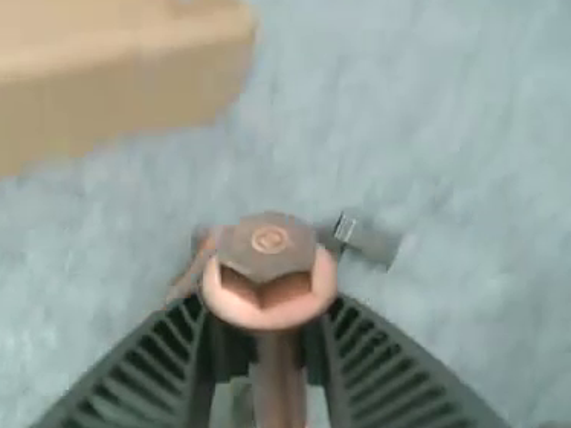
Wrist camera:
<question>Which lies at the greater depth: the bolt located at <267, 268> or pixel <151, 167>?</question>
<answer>Pixel <151, 167>.</answer>
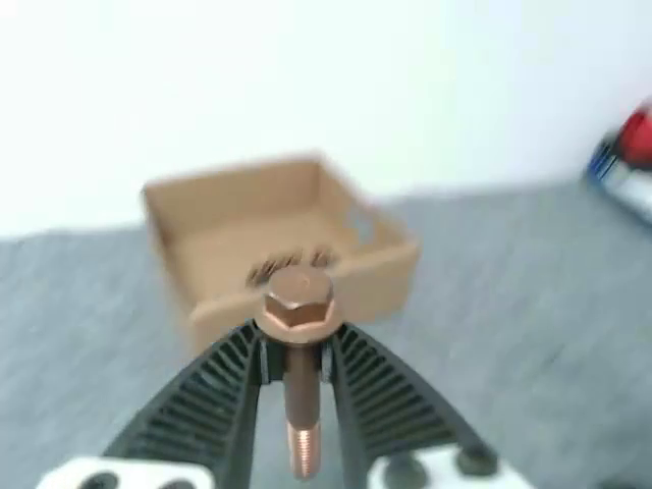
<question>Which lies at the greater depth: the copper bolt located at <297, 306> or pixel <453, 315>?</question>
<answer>Pixel <453, 315>.</answer>
